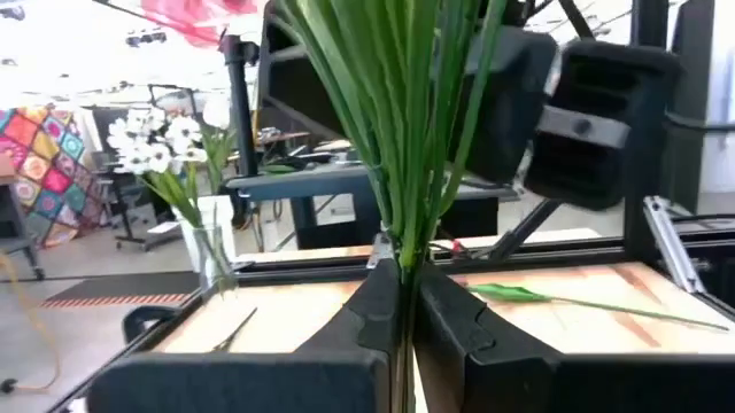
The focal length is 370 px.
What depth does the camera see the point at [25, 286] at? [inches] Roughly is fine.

About 127 inches

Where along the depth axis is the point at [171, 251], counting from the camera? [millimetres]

About 3735 millimetres

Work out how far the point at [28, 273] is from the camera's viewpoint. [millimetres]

About 3491 millimetres

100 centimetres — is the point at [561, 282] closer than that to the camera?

Yes

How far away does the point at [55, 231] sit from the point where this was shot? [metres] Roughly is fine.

About 4.50 metres

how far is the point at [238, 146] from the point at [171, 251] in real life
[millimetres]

About 3218 millimetres

